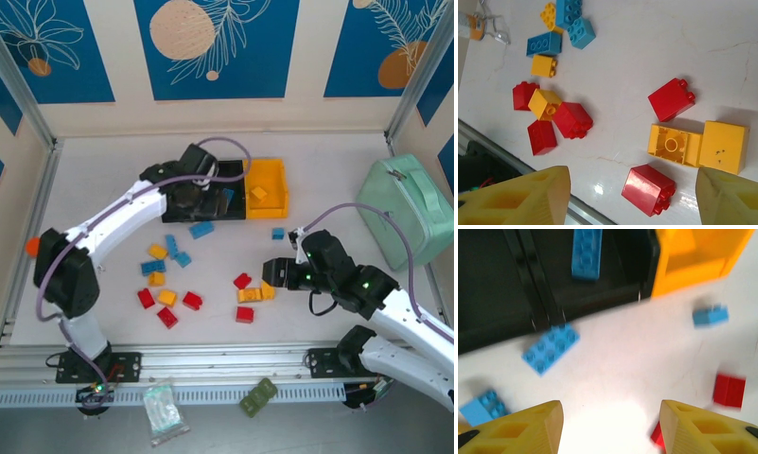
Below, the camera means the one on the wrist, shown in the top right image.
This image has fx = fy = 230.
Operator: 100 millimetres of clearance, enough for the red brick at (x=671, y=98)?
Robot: Yes
